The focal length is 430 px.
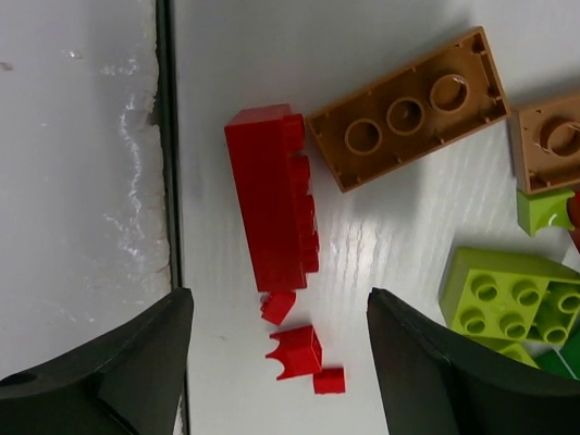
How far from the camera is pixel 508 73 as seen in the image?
0.152 m

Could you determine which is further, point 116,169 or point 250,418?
point 250,418

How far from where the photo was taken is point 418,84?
0.146m

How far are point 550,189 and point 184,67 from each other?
0.460 feet

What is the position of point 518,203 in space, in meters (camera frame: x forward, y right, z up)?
(0.169, 0.090, 0.005)

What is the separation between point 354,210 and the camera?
0.178 meters

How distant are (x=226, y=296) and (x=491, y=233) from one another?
0.119 m

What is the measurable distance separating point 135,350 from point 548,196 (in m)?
0.149

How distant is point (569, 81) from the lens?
0.151 meters

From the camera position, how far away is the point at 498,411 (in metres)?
0.059

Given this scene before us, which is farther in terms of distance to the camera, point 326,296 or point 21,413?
point 326,296

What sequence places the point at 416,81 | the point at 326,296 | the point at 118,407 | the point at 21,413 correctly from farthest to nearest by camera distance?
the point at 326,296, the point at 416,81, the point at 118,407, the point at 21,413

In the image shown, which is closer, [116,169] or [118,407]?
[118,407]

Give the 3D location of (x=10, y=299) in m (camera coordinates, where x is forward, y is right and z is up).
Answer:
(0.202, -0.135, -0.040)

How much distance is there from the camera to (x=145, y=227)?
181 mm

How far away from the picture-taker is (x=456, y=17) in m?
0.147

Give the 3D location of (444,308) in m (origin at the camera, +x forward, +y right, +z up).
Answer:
(0.186, 0.067, -0.040)

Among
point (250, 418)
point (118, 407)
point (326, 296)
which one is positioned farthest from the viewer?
point (250, 418)

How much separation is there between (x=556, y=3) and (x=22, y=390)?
0.179m

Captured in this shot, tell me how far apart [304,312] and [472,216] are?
8.5 cm

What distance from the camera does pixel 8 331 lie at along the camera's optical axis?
0.691 ft

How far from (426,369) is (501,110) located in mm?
100

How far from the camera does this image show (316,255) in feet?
0.538
